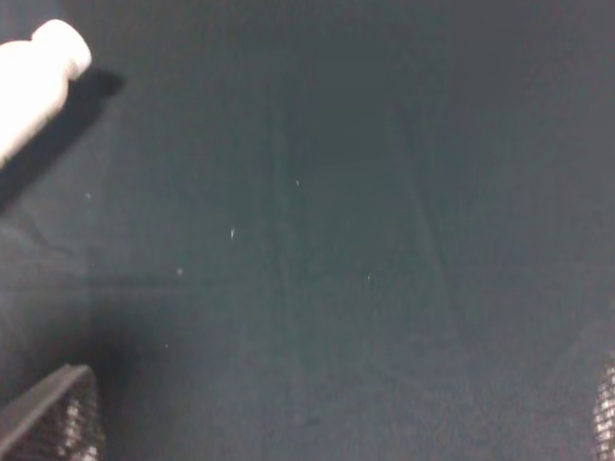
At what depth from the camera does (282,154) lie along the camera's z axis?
1.553 ft

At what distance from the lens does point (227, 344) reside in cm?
39.1

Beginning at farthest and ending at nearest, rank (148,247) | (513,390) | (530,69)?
1. (530,69)
2. (148,247)
3. (513,390)

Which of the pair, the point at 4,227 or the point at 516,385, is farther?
the point at 4,227

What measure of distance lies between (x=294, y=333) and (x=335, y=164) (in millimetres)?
136

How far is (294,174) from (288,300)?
101mm

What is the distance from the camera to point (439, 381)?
0.373 m

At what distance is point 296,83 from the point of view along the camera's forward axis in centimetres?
51.5

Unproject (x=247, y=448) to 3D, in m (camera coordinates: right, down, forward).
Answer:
(-0.033, 0.120, 0.356)

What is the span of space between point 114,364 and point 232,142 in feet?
0.600

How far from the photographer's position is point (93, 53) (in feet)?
1.789

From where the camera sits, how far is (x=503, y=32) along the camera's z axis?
53.8cm

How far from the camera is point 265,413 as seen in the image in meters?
0.367

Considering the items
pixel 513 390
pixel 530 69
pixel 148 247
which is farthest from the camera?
pixel 530 69

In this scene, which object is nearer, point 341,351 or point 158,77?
point 341,351

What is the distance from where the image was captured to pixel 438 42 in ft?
1.751

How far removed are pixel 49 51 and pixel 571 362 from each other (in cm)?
41.6

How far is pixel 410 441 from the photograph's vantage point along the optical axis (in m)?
0.355

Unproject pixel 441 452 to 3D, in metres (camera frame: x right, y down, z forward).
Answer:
(0.073, 0.120, 0.351)

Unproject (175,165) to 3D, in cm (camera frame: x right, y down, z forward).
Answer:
(-9.6, -4.8, 47.2)

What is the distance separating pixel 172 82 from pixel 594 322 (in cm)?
35.7

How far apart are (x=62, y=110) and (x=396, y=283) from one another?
0.295 meters

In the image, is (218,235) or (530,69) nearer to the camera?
(218,235)
